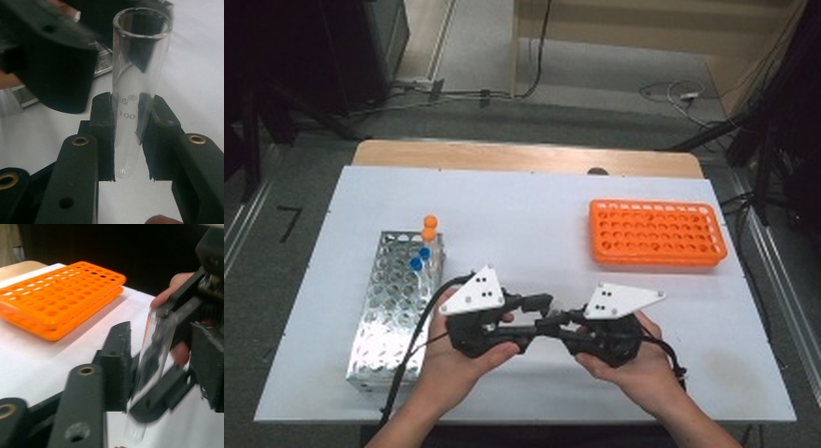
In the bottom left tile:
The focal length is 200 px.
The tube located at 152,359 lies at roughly 10.7cm from the camera.
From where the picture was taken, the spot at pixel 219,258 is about 10.7cm away.
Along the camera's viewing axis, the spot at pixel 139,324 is 39.7cm out.
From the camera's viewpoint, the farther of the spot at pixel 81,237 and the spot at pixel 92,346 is the spot at pixel 81,237.
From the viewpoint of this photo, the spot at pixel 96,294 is 37.4cm away.
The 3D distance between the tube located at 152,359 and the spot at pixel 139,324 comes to 29.5cm.
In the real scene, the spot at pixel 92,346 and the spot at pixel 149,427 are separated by 15.6cm, point to point.
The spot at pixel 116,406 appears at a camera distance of 8.2cm.
